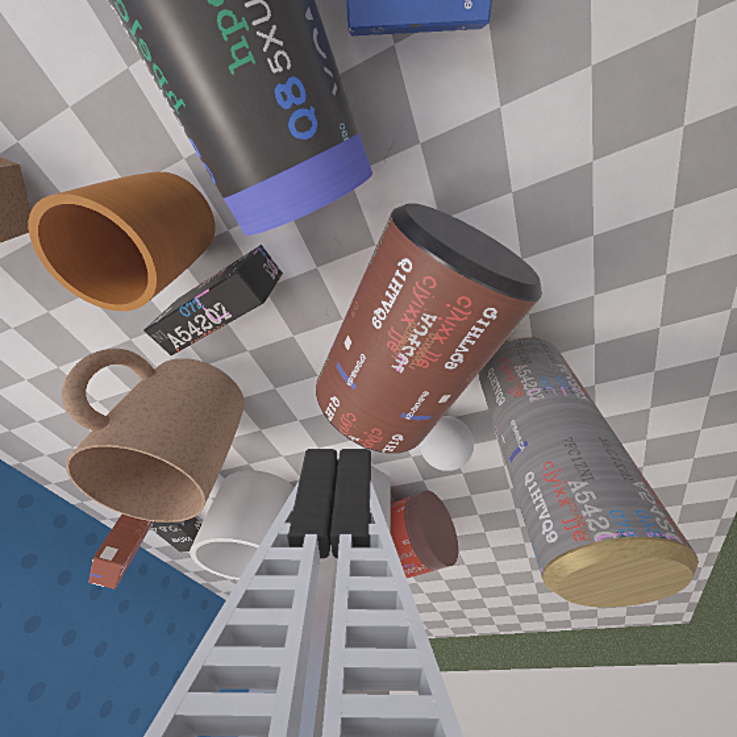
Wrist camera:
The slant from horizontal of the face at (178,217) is 89 degrees.
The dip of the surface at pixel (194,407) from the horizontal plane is 88 degrees.
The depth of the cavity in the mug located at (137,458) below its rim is 0.076 m.
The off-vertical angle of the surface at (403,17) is 88 degrees.
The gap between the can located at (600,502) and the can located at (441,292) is 0.024 m.
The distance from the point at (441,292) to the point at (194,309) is 0.125 m.
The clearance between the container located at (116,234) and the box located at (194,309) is 0.011 m.
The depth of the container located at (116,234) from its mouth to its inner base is 0.056 m.
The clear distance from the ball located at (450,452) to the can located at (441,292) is 0.027 m.
